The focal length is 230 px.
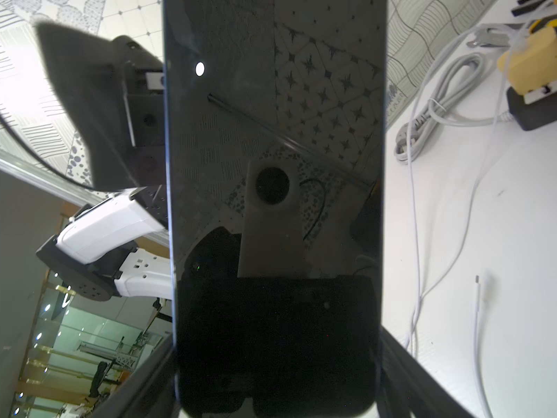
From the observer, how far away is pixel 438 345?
257mm

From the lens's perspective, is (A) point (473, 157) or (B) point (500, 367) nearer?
(B) point (500, 367)

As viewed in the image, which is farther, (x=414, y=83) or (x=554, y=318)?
(x=414, y=83)

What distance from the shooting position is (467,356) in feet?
0.762

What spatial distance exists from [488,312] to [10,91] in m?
0.945

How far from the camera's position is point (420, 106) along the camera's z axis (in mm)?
441

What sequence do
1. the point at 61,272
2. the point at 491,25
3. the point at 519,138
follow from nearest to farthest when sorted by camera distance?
the point at 519,138, the point at 61,272, the point at 491,25

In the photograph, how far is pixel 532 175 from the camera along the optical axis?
25.2cm

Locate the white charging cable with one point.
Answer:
(476, 307)

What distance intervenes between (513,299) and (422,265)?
9.4cm

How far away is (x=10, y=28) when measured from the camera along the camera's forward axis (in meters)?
0.468

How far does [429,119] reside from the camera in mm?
390

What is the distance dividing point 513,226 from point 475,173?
83mm

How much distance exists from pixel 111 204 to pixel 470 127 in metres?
0.527

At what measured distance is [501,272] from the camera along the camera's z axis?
0.785 feet

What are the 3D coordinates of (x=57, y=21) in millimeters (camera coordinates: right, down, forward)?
(-453, -358, 465)

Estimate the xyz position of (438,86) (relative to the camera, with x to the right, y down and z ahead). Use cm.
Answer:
(26.6, -19.0, 38.9)

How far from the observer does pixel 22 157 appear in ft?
1.992
